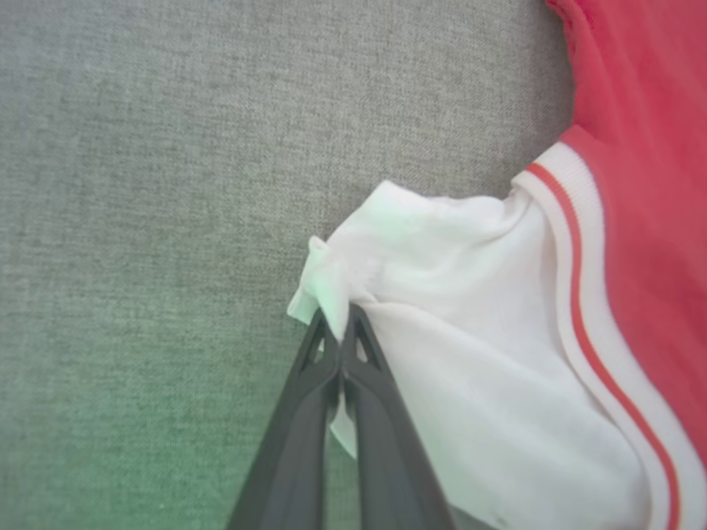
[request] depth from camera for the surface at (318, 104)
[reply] About 11 centimetres from the camera.
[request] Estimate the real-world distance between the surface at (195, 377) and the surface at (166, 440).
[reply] Roughly 2 centimetres in a straight line.
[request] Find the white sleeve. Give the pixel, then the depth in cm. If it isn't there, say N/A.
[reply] (466, 354), 10 centimetres
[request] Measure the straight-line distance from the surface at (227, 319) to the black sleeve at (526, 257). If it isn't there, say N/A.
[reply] N/A
